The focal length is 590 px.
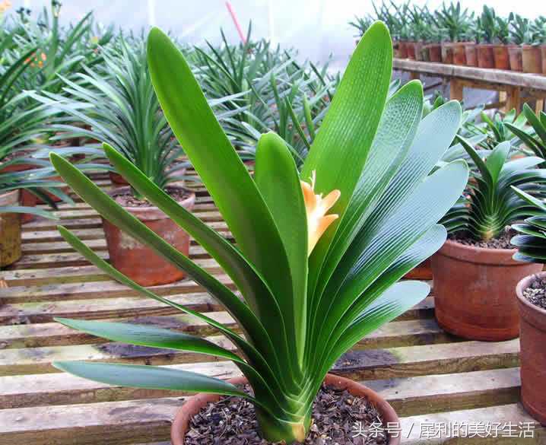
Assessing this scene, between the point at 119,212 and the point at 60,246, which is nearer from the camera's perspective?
the point at 119,212

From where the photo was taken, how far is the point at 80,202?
203cm

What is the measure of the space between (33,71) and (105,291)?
1047 mm

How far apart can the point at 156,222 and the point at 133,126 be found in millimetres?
266

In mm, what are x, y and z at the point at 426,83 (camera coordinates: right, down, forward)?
(1519, -1380, 5816)

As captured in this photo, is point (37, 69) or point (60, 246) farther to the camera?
point (37, 69)

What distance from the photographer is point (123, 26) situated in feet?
22.7

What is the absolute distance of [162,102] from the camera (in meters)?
0.47

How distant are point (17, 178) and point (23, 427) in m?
0.74

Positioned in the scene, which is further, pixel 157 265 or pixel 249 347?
pixel 157 265

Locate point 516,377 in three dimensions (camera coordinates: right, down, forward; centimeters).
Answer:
(44, 28, 105)

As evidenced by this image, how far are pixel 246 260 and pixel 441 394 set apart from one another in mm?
628

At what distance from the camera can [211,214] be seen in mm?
1882

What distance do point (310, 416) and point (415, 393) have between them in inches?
14.7

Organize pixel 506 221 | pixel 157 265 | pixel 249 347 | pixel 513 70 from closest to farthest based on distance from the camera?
pixel 249 347, pixel 506 221, pixel 157 265, pixel 513 70

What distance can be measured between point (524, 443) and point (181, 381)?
594mm

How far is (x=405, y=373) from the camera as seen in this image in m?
1.07

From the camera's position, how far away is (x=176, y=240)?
1.42 meters

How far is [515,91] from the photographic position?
3293 mm

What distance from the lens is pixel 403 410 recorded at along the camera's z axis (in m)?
0.98

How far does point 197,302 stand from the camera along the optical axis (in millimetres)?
1342

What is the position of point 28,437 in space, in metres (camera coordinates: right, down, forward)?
(-0.37, 0.33, 0.90)

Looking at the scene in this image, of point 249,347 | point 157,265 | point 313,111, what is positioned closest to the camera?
point 249,347
